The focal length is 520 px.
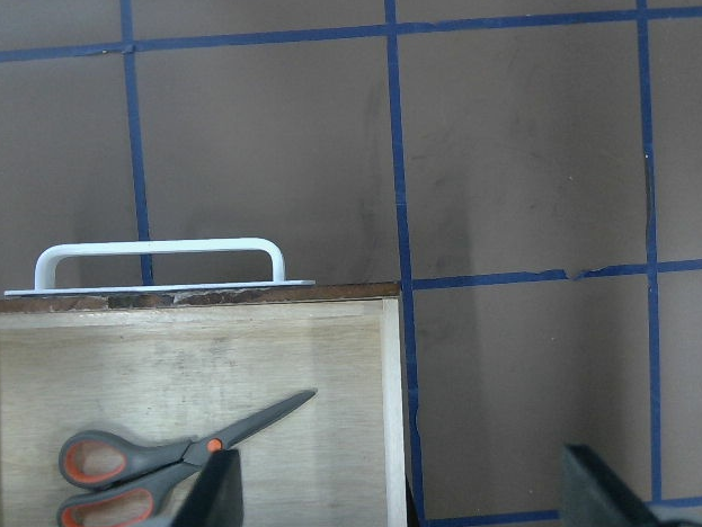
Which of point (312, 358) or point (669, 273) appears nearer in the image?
point (312, 358)

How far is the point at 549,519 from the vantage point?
51.5 cm

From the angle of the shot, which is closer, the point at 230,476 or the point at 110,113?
the point at 230,476

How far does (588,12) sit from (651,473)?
45.5 centimetres

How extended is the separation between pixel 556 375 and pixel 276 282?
309mm

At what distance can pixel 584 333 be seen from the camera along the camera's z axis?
504 mm

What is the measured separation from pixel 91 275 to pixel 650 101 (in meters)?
0.557

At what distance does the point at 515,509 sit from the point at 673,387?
0.198 metres

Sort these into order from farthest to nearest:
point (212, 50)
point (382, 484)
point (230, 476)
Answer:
point (212, 50), point (382, 484), point (230, 476)

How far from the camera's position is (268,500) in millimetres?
385

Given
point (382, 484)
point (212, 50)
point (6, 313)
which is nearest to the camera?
point (6, 313)

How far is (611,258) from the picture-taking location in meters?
0.499

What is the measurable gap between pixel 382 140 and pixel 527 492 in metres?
0.375

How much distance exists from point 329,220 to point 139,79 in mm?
219

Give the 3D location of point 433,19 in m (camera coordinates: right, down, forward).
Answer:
(0.077, -0.228, 0.484)

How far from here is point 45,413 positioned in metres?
0.387

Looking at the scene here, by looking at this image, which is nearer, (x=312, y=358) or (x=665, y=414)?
(x=312, y=358)

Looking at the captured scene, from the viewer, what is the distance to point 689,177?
0.494 metres

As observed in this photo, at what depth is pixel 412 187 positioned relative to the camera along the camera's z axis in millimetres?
494

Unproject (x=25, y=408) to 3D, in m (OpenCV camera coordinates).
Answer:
(-0.240, 0.107, 0.387)

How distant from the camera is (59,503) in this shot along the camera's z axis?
0.385 metres

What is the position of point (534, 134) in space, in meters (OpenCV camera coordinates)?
(0.174, -0.123, 0.491)

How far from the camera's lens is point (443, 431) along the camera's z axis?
50.9cm
